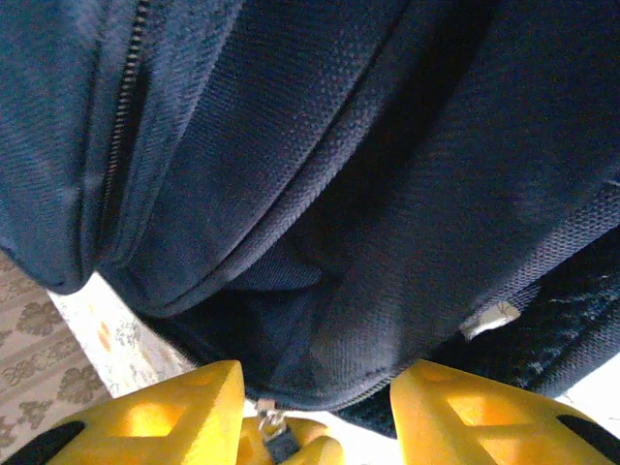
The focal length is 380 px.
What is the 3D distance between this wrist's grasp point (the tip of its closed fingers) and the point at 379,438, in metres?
0.148

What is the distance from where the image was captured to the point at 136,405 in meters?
0.070

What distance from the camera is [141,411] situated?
0.232 ft

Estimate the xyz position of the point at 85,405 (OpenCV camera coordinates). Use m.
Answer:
(-0.396, 0.302, 0.652)

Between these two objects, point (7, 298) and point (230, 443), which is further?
point (7, 298)

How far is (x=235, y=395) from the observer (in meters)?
0.086

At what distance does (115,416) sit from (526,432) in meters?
0.068

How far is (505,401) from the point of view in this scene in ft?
0.226

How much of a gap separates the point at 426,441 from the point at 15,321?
0.811 m

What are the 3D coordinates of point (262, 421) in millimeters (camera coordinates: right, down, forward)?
(-18, 69, 136)

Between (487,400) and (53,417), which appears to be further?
(53,417)

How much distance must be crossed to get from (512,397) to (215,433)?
0.056 meters

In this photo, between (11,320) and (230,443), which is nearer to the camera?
(230,443)

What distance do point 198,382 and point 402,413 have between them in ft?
0.150

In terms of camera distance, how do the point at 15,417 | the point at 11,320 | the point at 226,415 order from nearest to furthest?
the point at 226,415, the point at 15,417, the point at 11,320

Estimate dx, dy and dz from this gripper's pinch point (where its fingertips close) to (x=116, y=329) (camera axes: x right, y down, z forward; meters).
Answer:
(-0.243, 0.085, 0.370)

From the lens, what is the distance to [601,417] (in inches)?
5.18

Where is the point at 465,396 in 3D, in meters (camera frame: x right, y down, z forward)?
(0.029, 0.031, 0.071)

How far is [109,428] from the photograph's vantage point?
2.45 inches

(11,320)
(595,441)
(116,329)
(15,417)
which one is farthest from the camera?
(11,320)

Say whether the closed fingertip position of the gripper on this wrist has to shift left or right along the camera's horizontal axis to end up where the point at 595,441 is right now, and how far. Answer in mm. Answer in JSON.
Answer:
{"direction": "right", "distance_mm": 41}

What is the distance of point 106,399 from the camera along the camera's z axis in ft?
2.203

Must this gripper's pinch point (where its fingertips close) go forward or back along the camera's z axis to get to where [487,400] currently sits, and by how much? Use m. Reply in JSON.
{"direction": "back", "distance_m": 0.022}

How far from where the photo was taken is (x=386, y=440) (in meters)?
0.209

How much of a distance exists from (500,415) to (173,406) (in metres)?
0.062

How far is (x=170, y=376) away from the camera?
40.0 centimetres
